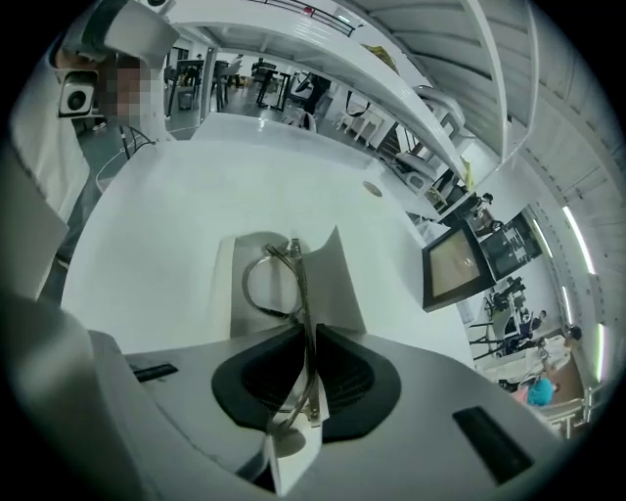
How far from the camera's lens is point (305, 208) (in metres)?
0.203

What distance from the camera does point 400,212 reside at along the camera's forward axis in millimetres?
328

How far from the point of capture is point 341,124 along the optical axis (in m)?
2.852

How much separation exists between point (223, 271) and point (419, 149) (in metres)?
4.450

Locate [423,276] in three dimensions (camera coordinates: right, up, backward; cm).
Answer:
(19.9, -4.8, -23.0)

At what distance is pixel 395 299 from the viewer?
0.581 ft

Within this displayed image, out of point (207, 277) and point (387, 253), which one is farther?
point (387, 253)

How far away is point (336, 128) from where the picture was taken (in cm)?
281.9

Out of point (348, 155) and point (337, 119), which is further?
point (337, 119)

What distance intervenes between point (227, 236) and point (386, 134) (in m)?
3.921

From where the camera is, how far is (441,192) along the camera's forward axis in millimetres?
2177

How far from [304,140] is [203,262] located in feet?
2.660

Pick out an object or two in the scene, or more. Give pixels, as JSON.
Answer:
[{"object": "open glasses case", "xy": [337, 278]}]

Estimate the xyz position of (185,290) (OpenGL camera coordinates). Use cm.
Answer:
(-10.4, -3.3, -9.6)

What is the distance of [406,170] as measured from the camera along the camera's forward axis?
1053 mm

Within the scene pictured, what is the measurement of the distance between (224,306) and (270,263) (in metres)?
0.058

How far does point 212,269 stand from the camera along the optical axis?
0.114 m

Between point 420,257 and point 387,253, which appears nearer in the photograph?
point 387,253
